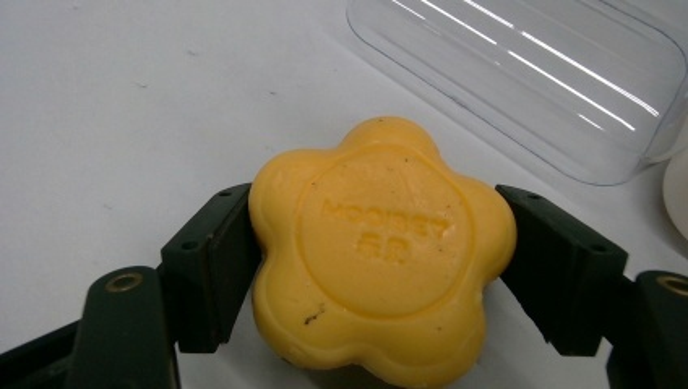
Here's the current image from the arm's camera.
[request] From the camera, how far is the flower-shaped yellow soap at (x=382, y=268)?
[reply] approx. 6.2 centimeters
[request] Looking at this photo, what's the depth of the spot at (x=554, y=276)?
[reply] approx. 7.1 centimeters
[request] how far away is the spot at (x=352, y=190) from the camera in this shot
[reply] approx. 6.7 centimeters
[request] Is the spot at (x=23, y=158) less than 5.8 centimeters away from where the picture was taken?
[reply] nope
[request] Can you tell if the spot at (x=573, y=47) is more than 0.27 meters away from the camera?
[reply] nope
